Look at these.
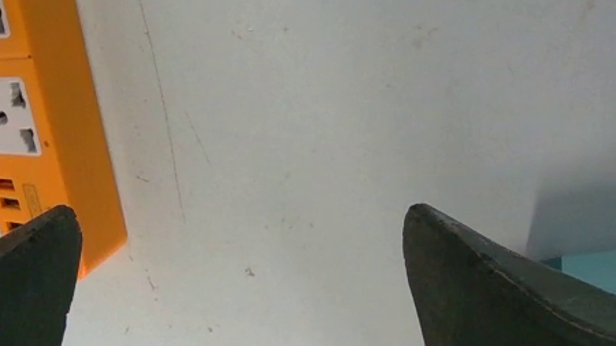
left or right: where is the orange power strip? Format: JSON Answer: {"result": "left"}
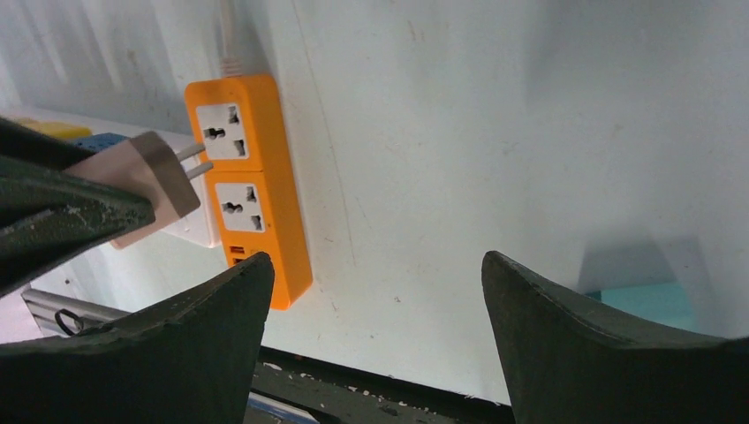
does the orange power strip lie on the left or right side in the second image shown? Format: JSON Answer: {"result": "left"}
